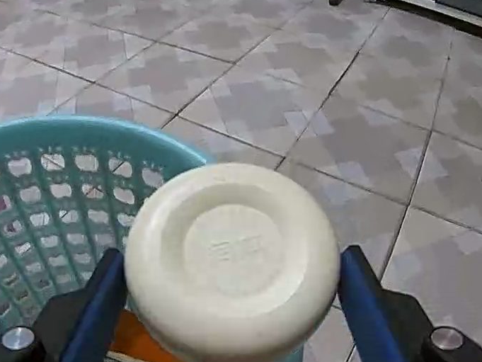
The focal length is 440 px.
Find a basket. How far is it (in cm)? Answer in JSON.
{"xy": [30, 200], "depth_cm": 27.7}
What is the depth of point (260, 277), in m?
0.106
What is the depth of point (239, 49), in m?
1.385
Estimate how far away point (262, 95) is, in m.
1.185
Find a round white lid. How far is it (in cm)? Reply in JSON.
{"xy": [230, 251], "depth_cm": 11.1}
